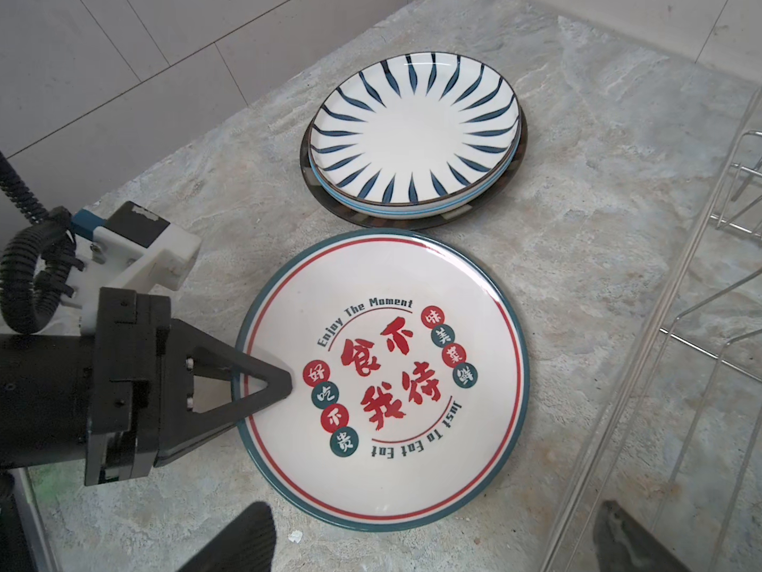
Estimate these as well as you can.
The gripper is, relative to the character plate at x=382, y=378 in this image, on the right.
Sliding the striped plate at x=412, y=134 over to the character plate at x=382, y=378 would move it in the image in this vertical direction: down.
